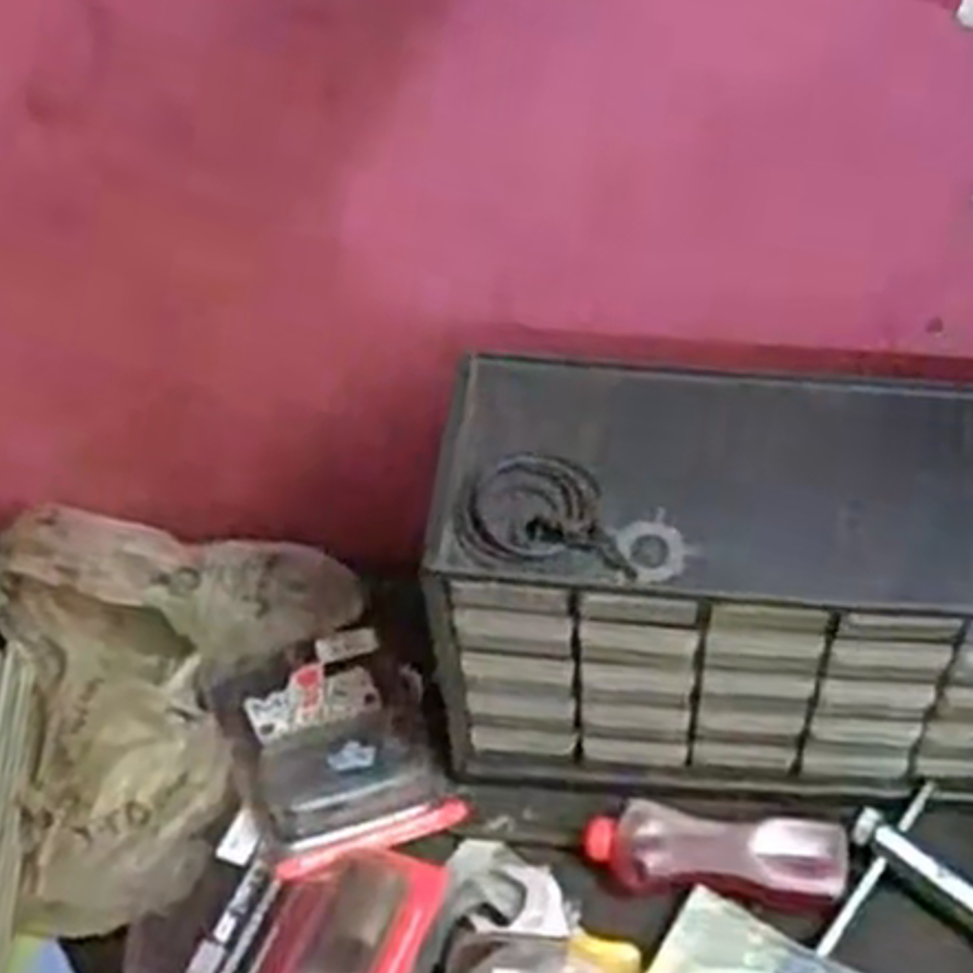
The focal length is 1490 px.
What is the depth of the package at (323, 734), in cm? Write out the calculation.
Edges: (298, 642), (371, 848)
Physical span ≈ 11.3 cm
Apparent span = √((371 − 298)² + (848 − 642)²) = 219 px
Distance = focal length × physical span ÷ apparent span = 1490 × 11.3 ÷ 219 = 76.9 cm
